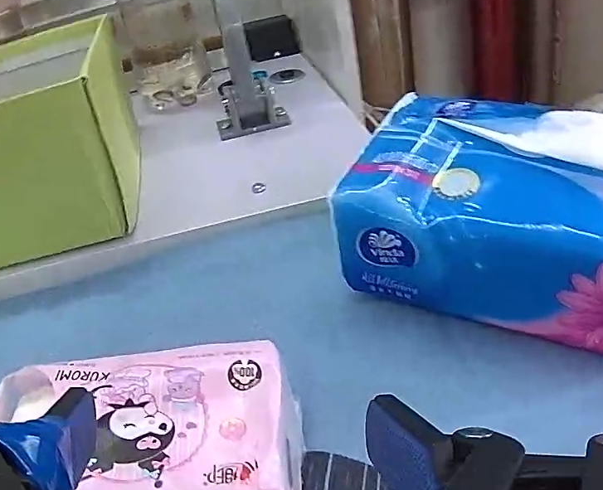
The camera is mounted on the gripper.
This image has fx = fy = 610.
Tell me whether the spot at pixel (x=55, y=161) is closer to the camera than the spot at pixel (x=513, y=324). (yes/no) No
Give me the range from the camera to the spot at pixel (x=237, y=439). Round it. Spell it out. Nineteen centimetres
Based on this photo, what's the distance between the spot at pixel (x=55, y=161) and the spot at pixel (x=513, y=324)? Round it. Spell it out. Twenty-two centimetres
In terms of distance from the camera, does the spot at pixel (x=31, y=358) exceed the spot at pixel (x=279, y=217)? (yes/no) No
